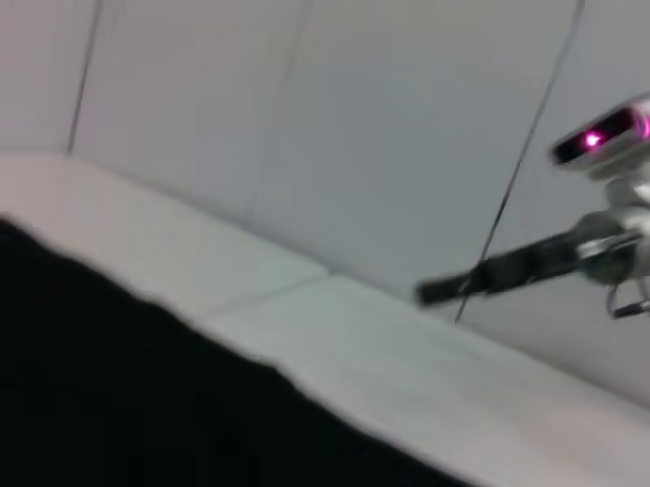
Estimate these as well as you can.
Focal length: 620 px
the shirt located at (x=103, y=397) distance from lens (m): 0.476
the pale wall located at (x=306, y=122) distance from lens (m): 0.977
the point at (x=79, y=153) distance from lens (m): 1.158
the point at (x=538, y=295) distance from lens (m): 0.866
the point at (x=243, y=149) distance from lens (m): 1.028
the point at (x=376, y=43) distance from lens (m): 0.915
